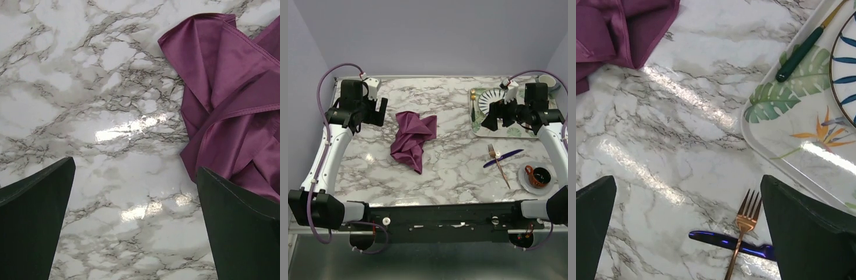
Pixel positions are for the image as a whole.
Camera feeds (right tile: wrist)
> The knife at (712, 237): how far in front of the fingers, along the direction the hand points?
2.0 inches
> The tray at (781, 114): how far in front of the fingers, along the direction the hand points?
6.7 inches
> The fork at (746, 215): how far in front of the fingers, along the direction the hand points?
2.8 inches
